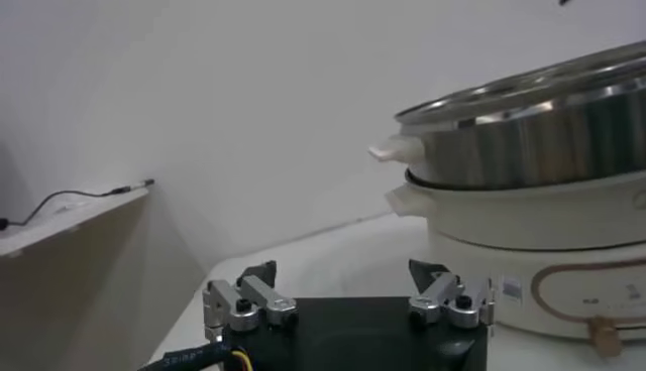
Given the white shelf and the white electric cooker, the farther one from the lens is the white shelf.
